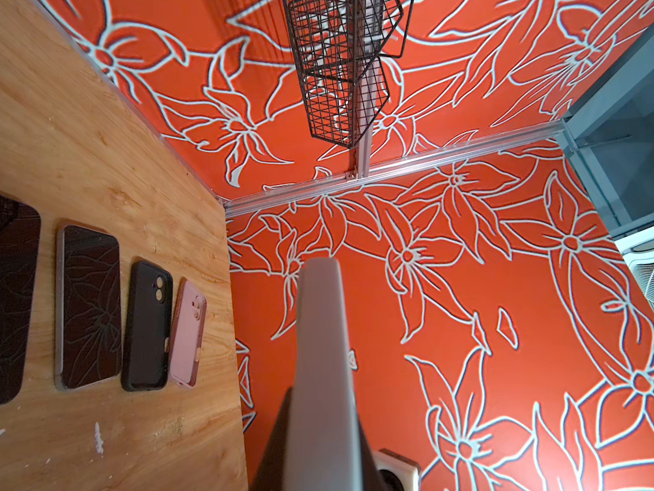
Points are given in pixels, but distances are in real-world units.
Q: distance between pixel [448, 360] and pixel [173, 272]? 61.2 cm
What is the depth value of pixel [608, 91]? 208.3 cm
How much distance lies between pixel [304, 150] and pixel [94, 191], point to point? 45.1 cm
Report the depth value at pixel [106, 35]. 36.2 cm
Based on this photo, what's the distance between pixel [78, 462] and pixel [608, 91]? 307.8 cm
I want to know how far pixel [173, 272] is from the camera. 45.7 cm
Distance from camera to pixel [448, 360] minus distance to pixel [78, 462]: what is it? 43.8 cm
Estimate how far from the lens pixel [304, 150] is. 68.4 cm
